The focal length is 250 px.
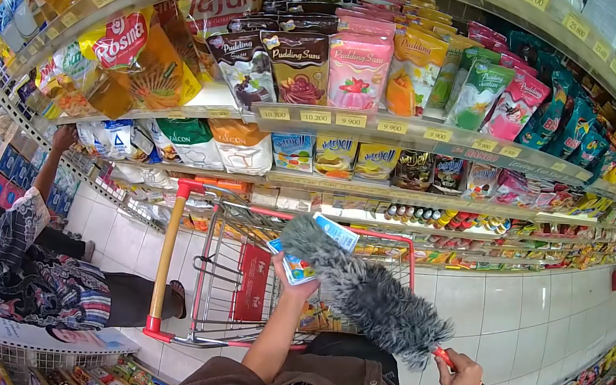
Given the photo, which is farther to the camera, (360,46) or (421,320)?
(421,320)

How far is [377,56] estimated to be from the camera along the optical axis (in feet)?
0.96

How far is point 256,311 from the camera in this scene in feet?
2.52

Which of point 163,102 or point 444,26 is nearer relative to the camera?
point 444,26

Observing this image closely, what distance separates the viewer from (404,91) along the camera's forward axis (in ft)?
1.24

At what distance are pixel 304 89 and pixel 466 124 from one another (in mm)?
297

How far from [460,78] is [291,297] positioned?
0.53 metres

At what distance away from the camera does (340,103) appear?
1.253 ft

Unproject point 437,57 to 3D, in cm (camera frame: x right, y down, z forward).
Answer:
(19.5, -19.8, 29.4)

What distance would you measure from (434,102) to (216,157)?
53.1 centimetres

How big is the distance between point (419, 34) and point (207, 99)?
0.43 metres

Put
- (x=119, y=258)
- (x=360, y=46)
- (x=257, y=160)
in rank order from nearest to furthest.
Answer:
1. (x=360, y=46)
2. (x=257, y=160)
3. (x=119, y=258)

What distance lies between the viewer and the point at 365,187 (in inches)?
24.82

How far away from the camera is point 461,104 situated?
344 mm

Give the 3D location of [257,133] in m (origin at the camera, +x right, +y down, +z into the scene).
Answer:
(-0.112, -0.132, 0.537)

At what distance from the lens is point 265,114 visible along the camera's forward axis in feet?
1.38

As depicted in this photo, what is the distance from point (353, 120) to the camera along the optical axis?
0.40 meters

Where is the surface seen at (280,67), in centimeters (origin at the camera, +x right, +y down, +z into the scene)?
(-4.1, -18.7, 34.0)

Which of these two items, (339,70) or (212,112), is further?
(212,112)

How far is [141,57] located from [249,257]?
643 millimetres

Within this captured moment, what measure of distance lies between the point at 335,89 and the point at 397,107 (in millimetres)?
128

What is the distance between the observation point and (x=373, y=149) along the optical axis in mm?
563

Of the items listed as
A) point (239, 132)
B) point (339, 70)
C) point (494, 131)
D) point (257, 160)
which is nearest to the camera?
point (339, 70)
